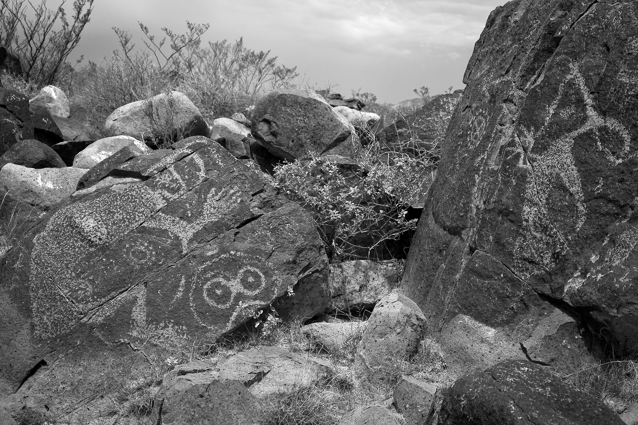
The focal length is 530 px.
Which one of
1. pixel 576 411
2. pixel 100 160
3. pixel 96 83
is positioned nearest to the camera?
pixel 576 411

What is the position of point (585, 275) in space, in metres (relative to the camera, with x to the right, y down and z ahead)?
(1.55, 0.37, 3.12)

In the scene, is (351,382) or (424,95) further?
(424,95)

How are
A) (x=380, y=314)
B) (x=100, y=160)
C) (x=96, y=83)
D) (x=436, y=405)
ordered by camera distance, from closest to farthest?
1. (x=436, y=405)
2. (x=380, y=314)
3. (x=100, y=160)
4. (x=96, y=83)

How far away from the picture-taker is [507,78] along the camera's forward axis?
12.2 ft

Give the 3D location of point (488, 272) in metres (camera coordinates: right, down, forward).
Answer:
(1.09, 0.39, 3.42)

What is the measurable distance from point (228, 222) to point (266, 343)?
2.91ft

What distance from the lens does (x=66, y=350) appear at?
3418 millimetres

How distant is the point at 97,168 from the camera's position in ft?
13.7

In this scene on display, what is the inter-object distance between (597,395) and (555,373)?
29cm

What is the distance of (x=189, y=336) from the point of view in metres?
3.55

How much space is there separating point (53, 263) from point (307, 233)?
1.73 m

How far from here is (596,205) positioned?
3.15 meters

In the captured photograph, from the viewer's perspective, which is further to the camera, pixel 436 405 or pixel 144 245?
pixel 144 245

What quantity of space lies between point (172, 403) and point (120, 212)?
1.43 meters

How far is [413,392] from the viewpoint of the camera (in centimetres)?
301

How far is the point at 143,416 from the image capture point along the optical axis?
10.5 feet

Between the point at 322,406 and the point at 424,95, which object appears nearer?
the point at 322,406

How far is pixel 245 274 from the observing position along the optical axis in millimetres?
3715

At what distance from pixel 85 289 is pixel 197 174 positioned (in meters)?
1.08

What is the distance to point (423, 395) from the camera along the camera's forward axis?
299 centimetres

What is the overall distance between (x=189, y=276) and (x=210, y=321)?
0.33 m

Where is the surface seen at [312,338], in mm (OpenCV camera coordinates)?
(-46, 892, 3783)
